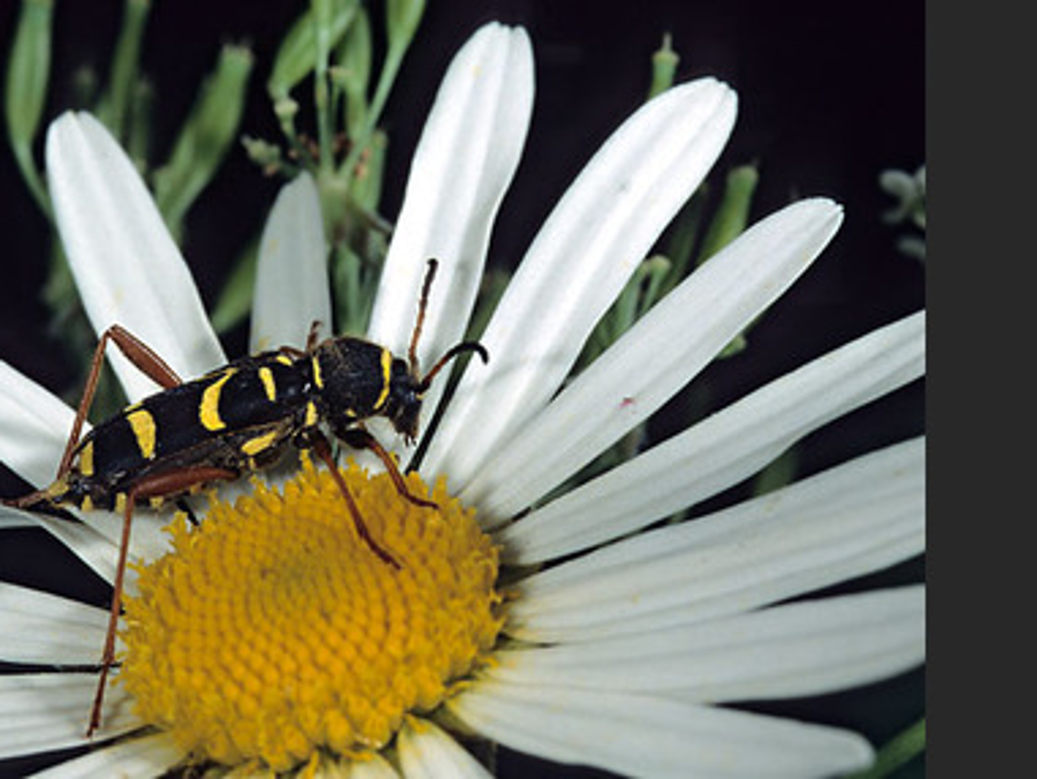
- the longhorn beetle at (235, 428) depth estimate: 3.6 in
